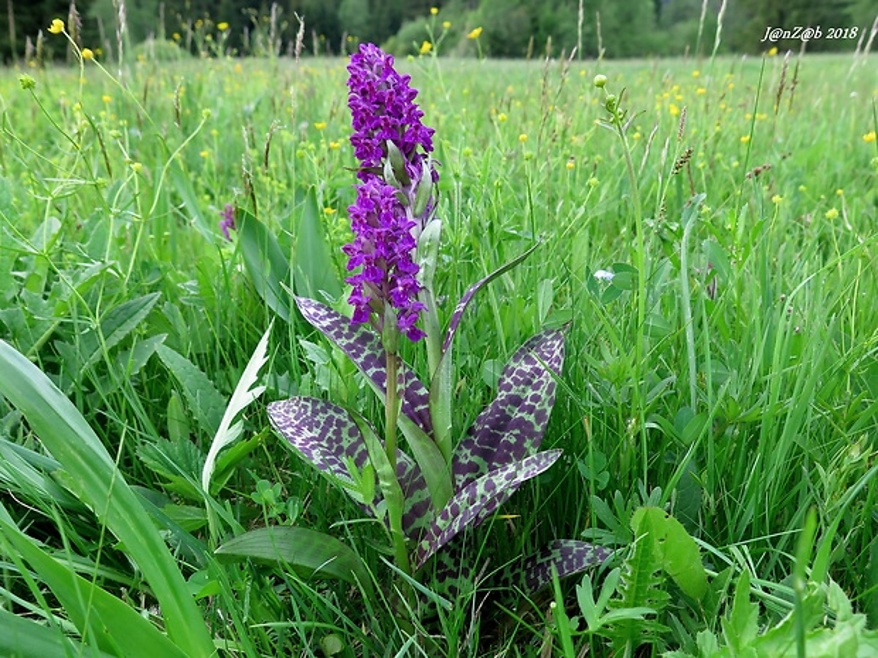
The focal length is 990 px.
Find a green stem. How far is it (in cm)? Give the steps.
Location: (639, 283)
Opposite edges: (616, 105), (645, 481)
Size in the image = √((645 - 616)² + (481 - 105)²) = 377 px
Actual size ≈ 16.1 cm
Depth = focal length × actual size / size in the image = 990 × 16.1 / 377 = 42.3 cm
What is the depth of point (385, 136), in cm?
39.3
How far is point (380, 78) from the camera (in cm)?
38.9
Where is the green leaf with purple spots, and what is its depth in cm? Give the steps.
Location: (446, 364)
Opposite edges: (441, 452), (534, 245)
Size in the image = √((534 - 441)² + (452 - 245)²) = 227 px
Actual size ≈ 9.2 cm
Depth = focal length × actual size / size in the image = 990 × 9.2 / 227 = 40.1 cm
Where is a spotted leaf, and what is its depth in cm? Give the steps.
Location: (513, 411)
Opposite edges: (459, 488), (561, 331)
Size in the image = √((561 - 459)² + (488 - 331)²) = 187 px
Actual size ≈ 8.2 cm
Depth = focal length × actual size / size in the image = 990 × 8.2 / 187 = 43.4 cm
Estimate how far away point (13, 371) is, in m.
0.355
